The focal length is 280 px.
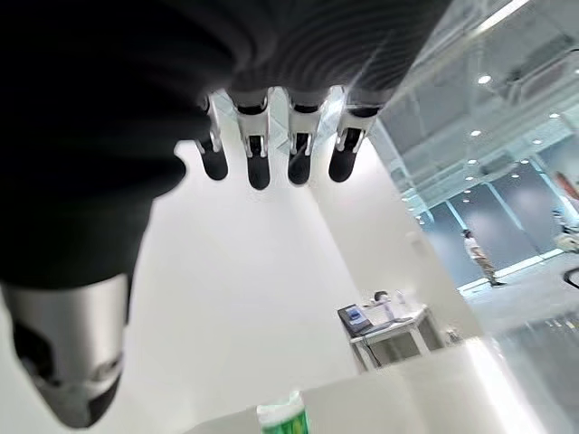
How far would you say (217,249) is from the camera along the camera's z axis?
3.626 ft

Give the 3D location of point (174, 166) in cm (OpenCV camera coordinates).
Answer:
(-2.2, -1.4, 6.1)

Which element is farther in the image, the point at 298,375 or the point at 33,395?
the point at 298,375

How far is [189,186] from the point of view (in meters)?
1.159

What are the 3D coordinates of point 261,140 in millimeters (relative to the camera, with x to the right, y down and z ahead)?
(-8, -50, 156)

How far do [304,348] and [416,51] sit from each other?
1.305 meters

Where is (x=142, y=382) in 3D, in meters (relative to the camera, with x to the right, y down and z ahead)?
(-0.317, 0.361, 0.683)

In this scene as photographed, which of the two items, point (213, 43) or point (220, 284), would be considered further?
point (220, 284)

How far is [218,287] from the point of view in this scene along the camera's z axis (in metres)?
1.015

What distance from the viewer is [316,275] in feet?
5.441

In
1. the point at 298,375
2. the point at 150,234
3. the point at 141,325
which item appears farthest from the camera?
the point at 298,375

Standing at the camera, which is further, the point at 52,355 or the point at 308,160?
the point at 308,160

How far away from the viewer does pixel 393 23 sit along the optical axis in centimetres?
6.4

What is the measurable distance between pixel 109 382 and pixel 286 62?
0.088 metres

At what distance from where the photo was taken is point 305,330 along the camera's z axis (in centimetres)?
131.6

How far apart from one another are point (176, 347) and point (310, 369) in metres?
0.654

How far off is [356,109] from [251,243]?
3.940 feet

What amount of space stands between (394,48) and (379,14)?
13mm

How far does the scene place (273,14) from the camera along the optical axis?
54 millimetres

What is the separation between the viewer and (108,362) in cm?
6.5

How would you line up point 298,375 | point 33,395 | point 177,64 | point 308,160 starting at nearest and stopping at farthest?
point 177,64 < point 308,160 < point 33,395 < point 298,375

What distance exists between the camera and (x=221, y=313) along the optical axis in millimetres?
969

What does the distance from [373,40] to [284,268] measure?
54.26 inches
